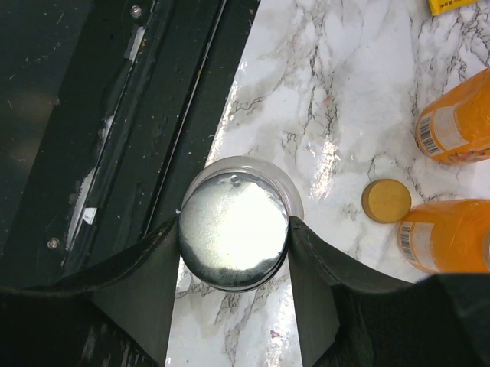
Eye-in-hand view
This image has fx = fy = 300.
A point further along the ray from the silver-grey round lid past the orange bottle at column 442, row 237 lies on which side of the orange bottle at column 442, row 237, right or left?

right

Suppose the silver-grey round lid and the orange bottle at column 442, row 237 trade spots. Would the silver-grey round lid then be the one farther right in the image?

yes

If the camera were focused on the orange bottle at column 442, row 237, would switching to the silver-grey round lid mean focusing farther away?

no

A gripper starting at the camera moves straight at a fixed speed. Which of the silver-grey round lid or the orange bottle at column 442, row 237 takes more time to reach?

the orange bottle

